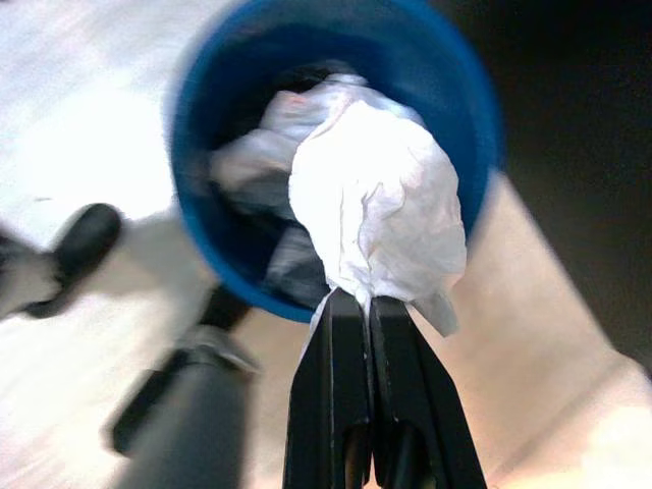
**Question:** Where along the depth axis is the crumpled white tissue at pixel (381, 224), counting from the camera in inches?
**Answer:** Approximately 4.1in.

**Question:** how far is the surface at (510, 360) from the crumpled white tissue at pixel (381, 224) in real life
Give it in inches.
**Answer:** That's roughly 28.3in.

**Question:** Which has the larger depth value, the surface at (32, 20) or the surface at (551, 296)?
**Answer:** The surface at (551, 296) is deeper.

**Question:** I want to know how far the surface at (85, 58) is from the camera. Give it in inches.
**Answer:** Estimated at 22.7in.

